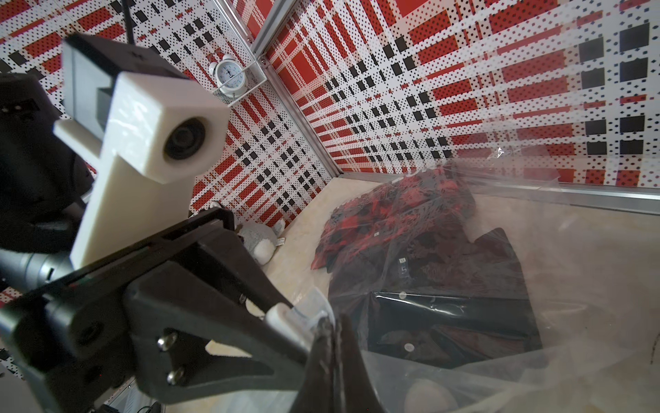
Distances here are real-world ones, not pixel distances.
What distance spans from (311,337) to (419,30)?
43.6 centimetres

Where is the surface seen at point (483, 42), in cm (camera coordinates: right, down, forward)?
(21.3, -20.9, 32.4)

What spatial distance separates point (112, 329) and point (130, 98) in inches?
3.38

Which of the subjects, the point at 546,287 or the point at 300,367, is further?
the point at 546,287

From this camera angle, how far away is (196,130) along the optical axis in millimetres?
97

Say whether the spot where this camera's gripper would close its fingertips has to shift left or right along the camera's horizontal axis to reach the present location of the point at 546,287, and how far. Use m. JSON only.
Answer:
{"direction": "right", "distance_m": 0.256}

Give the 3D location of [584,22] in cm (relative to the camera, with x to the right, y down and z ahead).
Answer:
(27.5, -18.3, 25.0)

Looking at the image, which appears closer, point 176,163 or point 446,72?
point 176,163

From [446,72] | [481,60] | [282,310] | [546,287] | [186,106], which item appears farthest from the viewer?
[446,72]

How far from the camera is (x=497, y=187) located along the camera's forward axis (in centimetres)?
42.2

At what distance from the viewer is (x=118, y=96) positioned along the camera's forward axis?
0.08 metres

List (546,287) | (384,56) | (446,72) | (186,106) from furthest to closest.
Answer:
(384,56), (446,72), (546,287), (186,106)

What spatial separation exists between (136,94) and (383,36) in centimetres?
44.7

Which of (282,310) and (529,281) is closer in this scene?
(282,310)

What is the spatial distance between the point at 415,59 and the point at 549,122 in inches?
8.86

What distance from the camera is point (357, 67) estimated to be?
1.670ft

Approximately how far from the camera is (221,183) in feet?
2.43

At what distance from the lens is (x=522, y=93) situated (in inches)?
13.24

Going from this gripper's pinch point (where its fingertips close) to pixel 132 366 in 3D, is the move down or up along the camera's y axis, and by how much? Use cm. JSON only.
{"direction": "down", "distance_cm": 2.7}

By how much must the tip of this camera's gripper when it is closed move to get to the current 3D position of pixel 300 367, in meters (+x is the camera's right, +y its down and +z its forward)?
(-0.014, 0.014, 0.002)

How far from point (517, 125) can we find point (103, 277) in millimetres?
502

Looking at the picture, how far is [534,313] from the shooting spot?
0.27 meters

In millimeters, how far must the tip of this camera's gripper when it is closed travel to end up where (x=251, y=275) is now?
56

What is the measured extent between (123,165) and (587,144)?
50.9 cm

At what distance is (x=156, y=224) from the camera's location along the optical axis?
12.3 cm

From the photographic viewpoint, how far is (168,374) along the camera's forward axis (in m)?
0.11

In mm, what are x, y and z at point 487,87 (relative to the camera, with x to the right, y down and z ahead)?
(244, -169, 363)
